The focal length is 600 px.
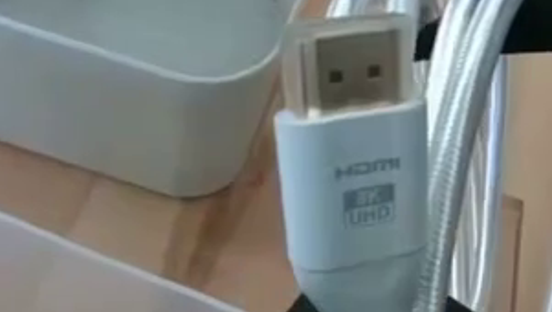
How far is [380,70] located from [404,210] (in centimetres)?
2.0

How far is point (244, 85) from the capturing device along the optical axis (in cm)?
17.9

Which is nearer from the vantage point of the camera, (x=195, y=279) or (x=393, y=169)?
(x=393, y=169)

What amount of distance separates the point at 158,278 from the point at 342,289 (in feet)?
0.490

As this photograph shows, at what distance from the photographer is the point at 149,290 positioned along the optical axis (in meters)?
0.219

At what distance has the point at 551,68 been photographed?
311mm

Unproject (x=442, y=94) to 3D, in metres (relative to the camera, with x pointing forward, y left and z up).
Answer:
(0.098, -0.028, 0.010)

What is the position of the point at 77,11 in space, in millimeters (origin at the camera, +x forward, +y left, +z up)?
(285, 89, 64)

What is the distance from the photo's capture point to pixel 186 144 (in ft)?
0.660

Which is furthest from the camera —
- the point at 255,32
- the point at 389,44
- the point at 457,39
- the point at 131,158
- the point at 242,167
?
the point at 255,32

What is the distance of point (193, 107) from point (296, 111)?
0.104 meters

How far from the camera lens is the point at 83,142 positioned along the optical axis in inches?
8.63

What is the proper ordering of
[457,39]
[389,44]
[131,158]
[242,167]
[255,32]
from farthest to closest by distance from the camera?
[255,32]
[242,167]
[131,158]
[457,39]
[389,44]

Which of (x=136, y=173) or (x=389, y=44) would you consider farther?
(x=136, y=173)

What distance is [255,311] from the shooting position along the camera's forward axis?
0.720 feet

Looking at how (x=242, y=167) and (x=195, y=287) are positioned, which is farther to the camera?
(x=242, y=167)

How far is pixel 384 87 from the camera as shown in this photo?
8.2 centimetres

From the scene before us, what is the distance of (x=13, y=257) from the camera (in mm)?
219

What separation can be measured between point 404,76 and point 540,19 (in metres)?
0.048

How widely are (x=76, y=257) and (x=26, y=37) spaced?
8.5 cm

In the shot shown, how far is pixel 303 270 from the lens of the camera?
86mm

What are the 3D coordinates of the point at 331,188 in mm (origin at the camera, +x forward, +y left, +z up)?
(81, -8, -4)

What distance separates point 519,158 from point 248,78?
16.0 centimetres
